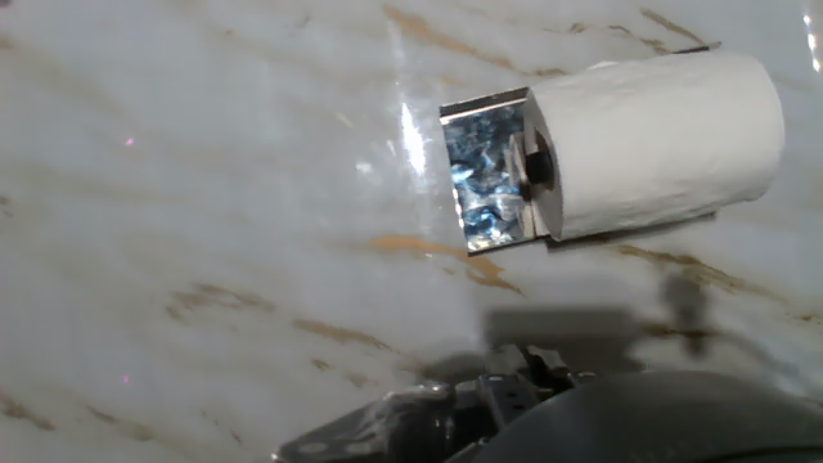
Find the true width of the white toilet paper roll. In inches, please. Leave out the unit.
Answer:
4.3
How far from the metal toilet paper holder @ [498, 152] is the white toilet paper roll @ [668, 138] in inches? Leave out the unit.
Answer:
5.0
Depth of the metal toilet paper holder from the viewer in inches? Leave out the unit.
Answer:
15.2
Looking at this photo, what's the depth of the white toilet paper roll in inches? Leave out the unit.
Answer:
10.9
